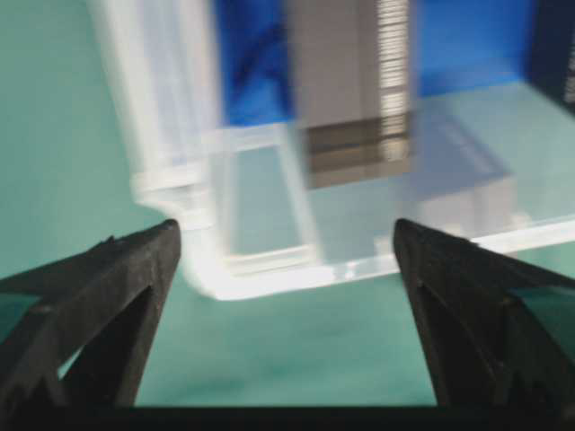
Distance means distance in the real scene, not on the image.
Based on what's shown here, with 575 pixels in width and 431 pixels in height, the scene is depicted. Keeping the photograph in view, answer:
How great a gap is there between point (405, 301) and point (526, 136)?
19.4cm

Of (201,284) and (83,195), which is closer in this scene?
(201,284)

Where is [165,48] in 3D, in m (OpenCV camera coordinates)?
(-0.038, -0.055, 0.192)

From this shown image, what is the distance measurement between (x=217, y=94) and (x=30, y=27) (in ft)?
0.394

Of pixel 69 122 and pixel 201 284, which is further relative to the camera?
pixel 69 122

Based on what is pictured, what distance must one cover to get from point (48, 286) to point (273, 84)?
0.244m

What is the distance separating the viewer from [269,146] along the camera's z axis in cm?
34.2

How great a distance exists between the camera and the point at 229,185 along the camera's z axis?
30.0 centimetres

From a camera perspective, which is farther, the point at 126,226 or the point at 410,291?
the point at 126,226

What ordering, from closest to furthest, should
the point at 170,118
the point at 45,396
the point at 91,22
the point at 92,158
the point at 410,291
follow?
1. the point at 45,396
2. the point at 410,291
3. the point at 170,118
4. the point at 91,22
5. the point at 92,158

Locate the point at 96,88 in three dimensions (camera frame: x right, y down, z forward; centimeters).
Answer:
(-11.1, -7.6, 35.0)

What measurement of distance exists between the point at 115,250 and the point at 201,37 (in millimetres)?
146

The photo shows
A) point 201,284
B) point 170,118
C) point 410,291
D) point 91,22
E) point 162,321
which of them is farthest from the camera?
point 162,321

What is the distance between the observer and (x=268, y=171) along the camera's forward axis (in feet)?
1.035

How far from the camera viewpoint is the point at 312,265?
24.2 centimetres

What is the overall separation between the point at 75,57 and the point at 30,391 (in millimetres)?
287

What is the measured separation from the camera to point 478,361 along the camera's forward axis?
128 mm

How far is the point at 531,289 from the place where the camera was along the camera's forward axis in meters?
0.103

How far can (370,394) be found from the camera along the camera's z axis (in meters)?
0.520

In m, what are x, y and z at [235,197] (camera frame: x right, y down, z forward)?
(-0.022, -0.007, 0.292)

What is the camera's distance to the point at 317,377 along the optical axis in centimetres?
50.3

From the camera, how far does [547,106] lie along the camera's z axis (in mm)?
332
